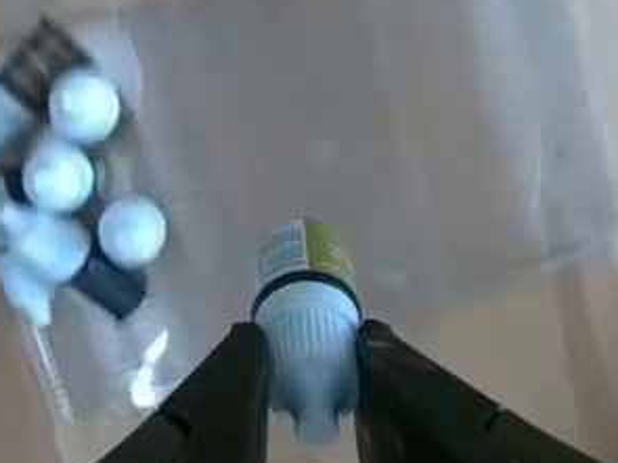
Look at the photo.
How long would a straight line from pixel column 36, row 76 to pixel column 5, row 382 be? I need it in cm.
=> Estimated: 10 cm.
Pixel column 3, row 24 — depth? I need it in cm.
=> Looks like 20 cm.
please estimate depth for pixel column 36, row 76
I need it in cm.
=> 18 cm from the camera.
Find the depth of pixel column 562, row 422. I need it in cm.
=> I'd say 25 cm.
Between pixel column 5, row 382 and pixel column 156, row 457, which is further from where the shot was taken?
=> That would be pixel column 5, row 382.
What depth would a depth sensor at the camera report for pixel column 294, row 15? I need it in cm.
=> It's roughly 22 cm from the lens.
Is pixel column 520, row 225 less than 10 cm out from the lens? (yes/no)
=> No.
